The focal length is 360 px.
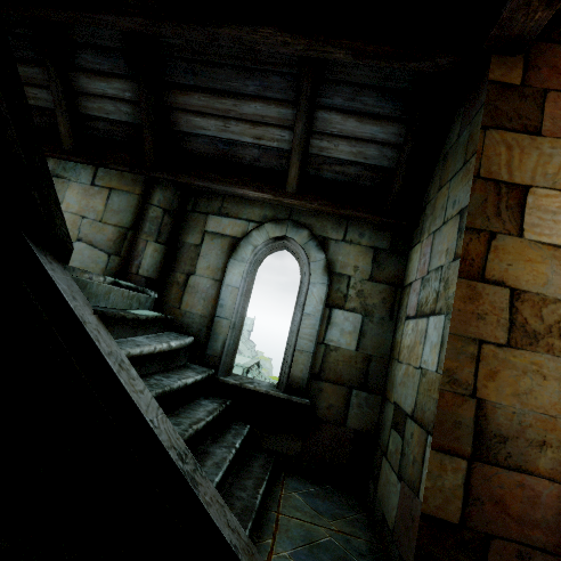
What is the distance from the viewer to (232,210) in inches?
192

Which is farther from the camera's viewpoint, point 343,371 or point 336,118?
point 343,371

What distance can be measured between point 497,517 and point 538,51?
3.61 m

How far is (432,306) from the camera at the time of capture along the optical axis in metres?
3.26

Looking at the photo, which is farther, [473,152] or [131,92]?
[131,92]

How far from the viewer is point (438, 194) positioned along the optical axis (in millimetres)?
3805

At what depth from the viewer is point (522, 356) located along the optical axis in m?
2.71

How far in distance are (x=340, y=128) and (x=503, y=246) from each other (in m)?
2.18

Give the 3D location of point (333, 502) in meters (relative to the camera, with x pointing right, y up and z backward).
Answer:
(0.54, -2.31, -3.95)

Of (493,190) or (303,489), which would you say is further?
(303,489)

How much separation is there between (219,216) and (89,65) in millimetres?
2351

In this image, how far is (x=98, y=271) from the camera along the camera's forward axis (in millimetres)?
4638

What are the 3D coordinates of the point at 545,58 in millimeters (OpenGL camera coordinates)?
(2204, 1856, -3001)

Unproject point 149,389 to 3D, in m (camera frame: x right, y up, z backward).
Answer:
(-1.03, -0.84, -2.87)

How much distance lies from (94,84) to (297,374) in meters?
4.36

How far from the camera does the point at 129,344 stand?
10.4 ft

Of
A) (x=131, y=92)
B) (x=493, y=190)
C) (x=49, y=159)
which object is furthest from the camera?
(x=49, y=159)

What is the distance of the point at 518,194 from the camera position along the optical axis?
9.41 feet

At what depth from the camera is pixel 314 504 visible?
12.4ft

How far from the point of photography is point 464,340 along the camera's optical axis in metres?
2.76

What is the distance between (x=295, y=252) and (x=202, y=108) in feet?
6.94

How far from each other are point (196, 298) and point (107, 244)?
1348mm

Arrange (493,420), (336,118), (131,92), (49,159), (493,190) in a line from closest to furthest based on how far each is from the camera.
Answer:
(493,420), (493,190), (336,118), (131,92), (49,159)
